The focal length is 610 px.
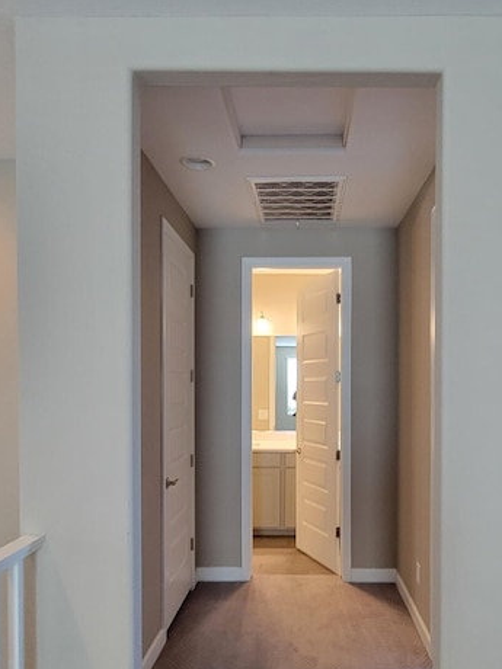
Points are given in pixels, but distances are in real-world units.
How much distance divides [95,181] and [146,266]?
1.17m

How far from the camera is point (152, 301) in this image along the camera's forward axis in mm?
3151

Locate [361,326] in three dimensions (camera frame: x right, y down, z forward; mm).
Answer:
(772, -44, 4154)

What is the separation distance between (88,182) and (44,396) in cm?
63

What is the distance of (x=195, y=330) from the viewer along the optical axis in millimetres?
4245

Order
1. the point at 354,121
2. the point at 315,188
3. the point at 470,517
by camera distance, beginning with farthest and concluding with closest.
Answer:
the point at 315,188
the point at 354,121
the point at 470,517

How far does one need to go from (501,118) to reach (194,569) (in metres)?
3.36

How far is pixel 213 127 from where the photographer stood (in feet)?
8.48

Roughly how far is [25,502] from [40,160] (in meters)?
1.00

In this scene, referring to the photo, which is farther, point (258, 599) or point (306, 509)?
point (306, 509)

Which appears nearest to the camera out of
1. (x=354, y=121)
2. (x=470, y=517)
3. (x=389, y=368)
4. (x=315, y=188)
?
(x=470, y=517)

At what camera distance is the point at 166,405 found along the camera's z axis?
331cm

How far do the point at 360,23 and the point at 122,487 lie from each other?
152cm

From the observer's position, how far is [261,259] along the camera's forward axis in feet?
14.0

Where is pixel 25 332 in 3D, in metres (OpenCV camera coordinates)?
(-0.65, 0.00, 1.86)

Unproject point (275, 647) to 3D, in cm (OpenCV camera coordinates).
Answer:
(13, 162, 299)

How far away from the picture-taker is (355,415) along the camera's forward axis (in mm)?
4099

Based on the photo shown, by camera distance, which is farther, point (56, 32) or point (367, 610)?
point (367, 610)

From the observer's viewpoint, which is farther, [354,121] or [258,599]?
[258,599]

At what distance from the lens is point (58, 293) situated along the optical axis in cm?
186

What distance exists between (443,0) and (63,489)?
69.1 inches

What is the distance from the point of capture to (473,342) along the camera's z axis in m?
1.71

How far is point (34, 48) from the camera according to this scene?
1926 millimetres
